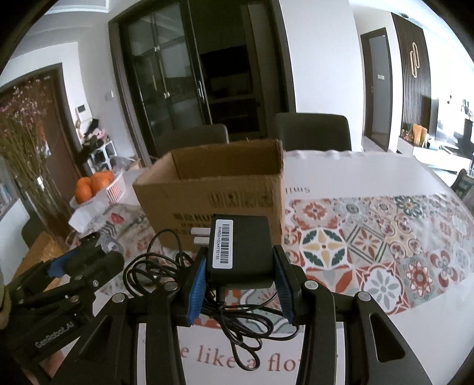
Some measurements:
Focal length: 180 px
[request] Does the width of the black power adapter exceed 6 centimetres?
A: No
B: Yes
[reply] A
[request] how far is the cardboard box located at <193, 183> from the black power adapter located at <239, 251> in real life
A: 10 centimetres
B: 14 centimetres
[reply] B
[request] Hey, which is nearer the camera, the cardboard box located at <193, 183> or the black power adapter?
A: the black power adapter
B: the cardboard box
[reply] A
